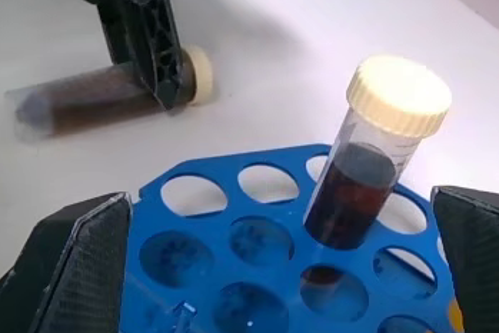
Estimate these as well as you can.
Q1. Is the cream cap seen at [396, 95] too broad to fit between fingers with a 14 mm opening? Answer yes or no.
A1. Yes

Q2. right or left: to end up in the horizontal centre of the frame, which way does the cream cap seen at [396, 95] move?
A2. Left

